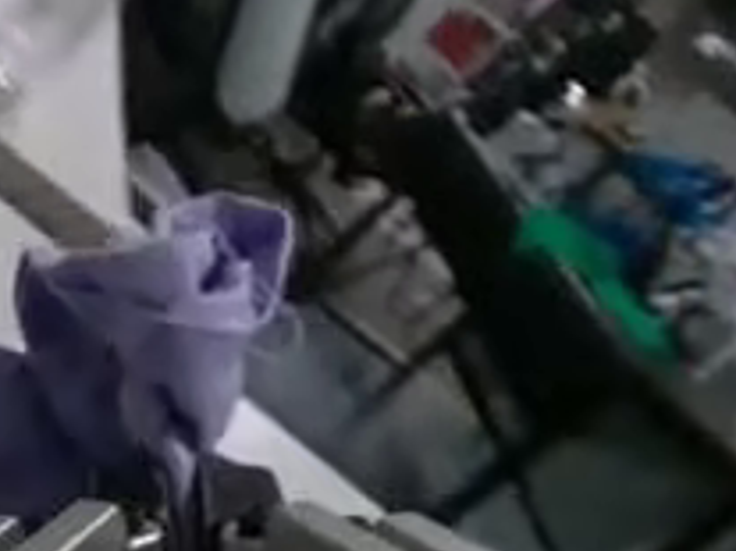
Work out how far point (87, 76) is from the camera's viewpoint. Answer: around 0.88m
Distance between point (222, 94) and point (545, 328) please Answer: around 0.85m
Which would the camera see as farther away: point (222, 94) or point (343, 499)? Answer: point (222, 94)
Camera-to-point (677, 385) range? Answer: around 2.66m
distance from camera to point (545, 328)? Answer: around 2.62m
